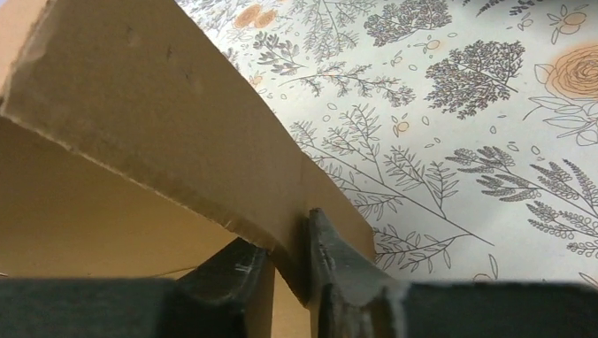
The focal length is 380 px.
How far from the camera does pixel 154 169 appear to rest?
0.079m

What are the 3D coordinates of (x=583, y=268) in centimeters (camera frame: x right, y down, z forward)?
(11.6, 4.1, 15.6)

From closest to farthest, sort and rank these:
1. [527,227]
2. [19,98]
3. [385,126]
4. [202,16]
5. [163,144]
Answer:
[19,98]
[163,144]
[527,227]
[385,126]
[202,16]

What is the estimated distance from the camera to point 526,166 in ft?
0.624

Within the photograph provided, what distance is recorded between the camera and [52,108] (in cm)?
6.2

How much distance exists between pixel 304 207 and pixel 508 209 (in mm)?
106

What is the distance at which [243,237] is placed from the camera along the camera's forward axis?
107mm

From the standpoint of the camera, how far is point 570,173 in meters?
0.178

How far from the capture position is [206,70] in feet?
0.360

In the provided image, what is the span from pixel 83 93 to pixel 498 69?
0.762 feet

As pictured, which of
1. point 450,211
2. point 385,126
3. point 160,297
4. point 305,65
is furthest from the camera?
point 305,65

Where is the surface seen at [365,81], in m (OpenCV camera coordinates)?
(0.049, -0.065, 0.285)

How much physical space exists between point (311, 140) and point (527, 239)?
15.2 centimetres

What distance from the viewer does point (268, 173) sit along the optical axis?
0.413ft

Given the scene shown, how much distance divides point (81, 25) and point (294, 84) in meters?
0.264

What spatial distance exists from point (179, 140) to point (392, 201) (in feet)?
0.508

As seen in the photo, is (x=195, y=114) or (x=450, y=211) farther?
(x=450, y=211)

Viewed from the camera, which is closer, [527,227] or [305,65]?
[527,227]

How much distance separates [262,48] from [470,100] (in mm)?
232

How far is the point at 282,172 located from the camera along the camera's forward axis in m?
0.137

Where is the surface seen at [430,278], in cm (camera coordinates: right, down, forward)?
(6.3, 5.2, 18.4)

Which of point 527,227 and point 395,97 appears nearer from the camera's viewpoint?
point 527,227

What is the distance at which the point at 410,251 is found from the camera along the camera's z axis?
197 mm
